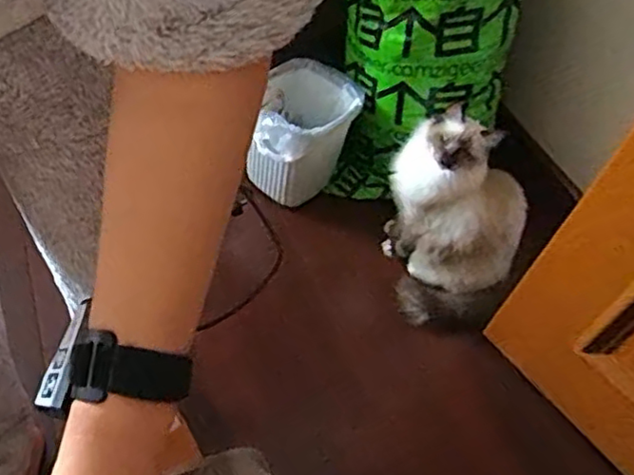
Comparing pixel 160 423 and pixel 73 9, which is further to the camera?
pixel 160 423

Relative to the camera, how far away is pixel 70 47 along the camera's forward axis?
0.457 m

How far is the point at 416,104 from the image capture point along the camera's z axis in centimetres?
129.3

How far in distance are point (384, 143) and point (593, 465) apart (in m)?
0.692

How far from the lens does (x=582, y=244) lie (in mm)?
1096

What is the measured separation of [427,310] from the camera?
132.5 cm

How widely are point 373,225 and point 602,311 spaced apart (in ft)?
1.612

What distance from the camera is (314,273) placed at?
4.386ft

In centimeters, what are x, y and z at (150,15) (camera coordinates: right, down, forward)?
(-6.6, -8.7, 24.4)

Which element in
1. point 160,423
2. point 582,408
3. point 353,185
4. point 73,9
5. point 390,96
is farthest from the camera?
point 353,185

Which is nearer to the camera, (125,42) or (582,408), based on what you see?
(125,42)

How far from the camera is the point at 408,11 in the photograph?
120.0 centimetres

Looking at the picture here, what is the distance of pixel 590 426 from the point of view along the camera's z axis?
117.0 centimetres

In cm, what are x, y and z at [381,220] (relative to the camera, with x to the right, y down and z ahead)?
(12.6, -3.6, 144.4)

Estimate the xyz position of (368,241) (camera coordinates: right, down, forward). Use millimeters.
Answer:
(97, 9, 1416)

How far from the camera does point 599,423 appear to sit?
1151mm

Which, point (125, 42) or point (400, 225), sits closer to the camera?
point (125, 42)

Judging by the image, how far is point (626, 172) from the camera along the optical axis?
1.019 meters

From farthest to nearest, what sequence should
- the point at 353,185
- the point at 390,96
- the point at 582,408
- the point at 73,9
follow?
the point at 353,185, the point at 390,96, the point at 582,408, the point at 73,9

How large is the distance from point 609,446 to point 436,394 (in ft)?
0.904

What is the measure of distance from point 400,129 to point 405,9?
23.4 cm

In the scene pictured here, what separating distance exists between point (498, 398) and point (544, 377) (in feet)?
0.317

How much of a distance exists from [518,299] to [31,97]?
93.7cm
